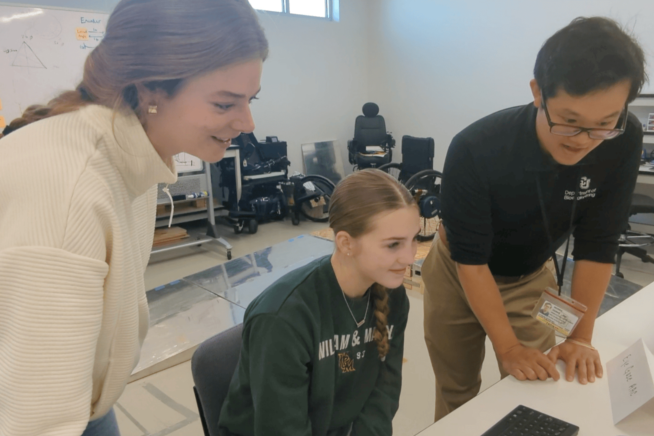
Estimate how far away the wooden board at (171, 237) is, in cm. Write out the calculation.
Edges: (152, 244), (189, 236)
Physical span ≈ 34.3 cm
Apparent span = √((189 − 152)² + (244 − 236)²) = 38 px
Focal length ≈ 450 px
Distance = focal length × physical span ÷ apparent span = 450 × 34.3 ÷ 38 = 406.2 cm
